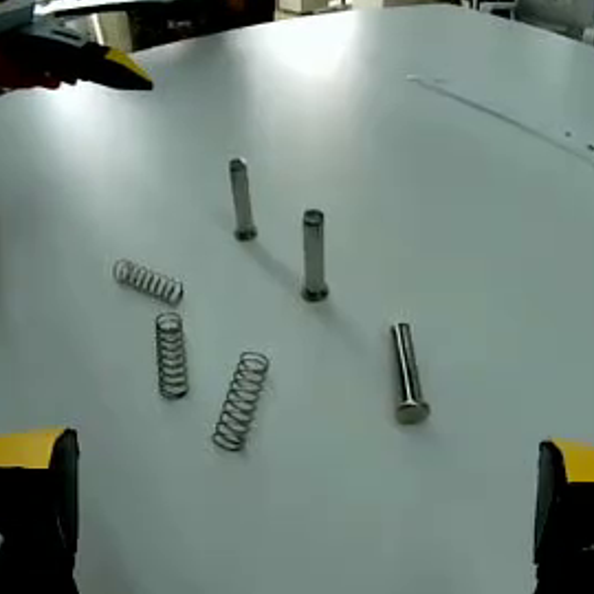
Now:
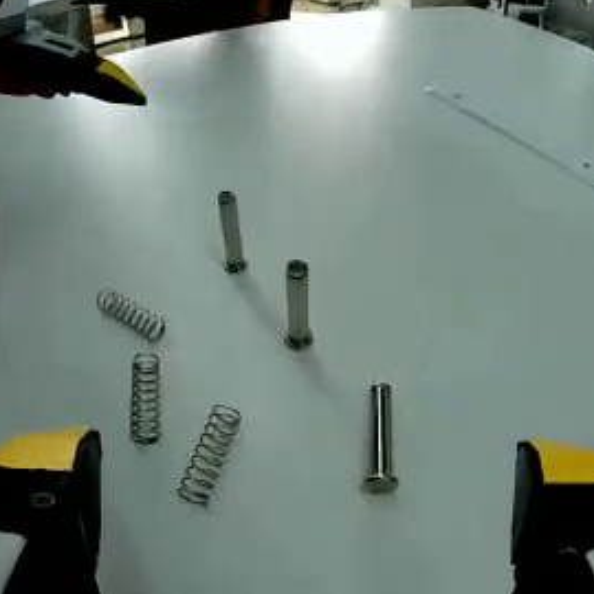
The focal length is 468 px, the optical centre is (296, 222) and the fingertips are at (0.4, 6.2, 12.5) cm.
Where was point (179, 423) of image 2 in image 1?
[203, 379]
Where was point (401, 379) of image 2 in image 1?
[417, 321]
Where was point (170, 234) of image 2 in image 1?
[181, 207]
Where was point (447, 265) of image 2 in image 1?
[447, 224]
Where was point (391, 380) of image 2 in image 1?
[408, 320]
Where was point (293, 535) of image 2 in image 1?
[330, 470]
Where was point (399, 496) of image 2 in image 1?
[430, 423]
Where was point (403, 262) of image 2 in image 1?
[406, 224]
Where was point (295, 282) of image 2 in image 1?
[312, 230]
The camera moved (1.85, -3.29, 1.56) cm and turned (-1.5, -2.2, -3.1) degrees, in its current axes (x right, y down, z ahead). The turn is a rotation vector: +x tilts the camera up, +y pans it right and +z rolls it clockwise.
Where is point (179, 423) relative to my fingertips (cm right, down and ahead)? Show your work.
In image 1: (203, 379)
Lens distortion: too large to triangulate
Estimated depth ≈ 22.6 cm
Right of the camera ≈ -6.2 cm
Down from the camera ≈ 10.6 cm
Offset = (right, down, depth) - fingertips = (-6.2, 10.6, 22.6) - (0.4, 6.2, 12.5) = (-6.6, 4.4, 10.1) cm
Would the fingertips close on that exact spot? no
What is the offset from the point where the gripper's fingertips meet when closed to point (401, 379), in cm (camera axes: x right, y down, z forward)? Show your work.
In image 1: (417, 321)
Lens distortion: too large to triangulate
Estimated depth ≈ 24.8 cm
Right of the camera ≈ 5.9 cm
Down from the camera ≈ 8.8 cm
Offset = (right, down, depth) - fingertips = (5.9, 8.8, 24.8) - (0.4, 6.2, 12.5) = (5.5, 2.6, 12.3) cm
Would the fingertips close on that exact spot? no
